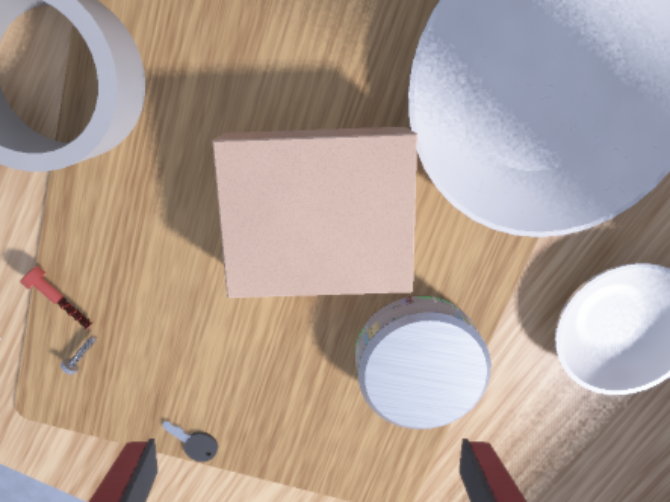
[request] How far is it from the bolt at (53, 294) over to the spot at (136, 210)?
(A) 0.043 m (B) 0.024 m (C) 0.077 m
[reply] C
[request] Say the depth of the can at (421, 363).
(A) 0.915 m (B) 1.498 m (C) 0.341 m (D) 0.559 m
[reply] C
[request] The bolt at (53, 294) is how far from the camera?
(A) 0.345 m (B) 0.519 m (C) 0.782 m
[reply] A
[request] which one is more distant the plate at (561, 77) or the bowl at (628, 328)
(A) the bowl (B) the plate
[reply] A
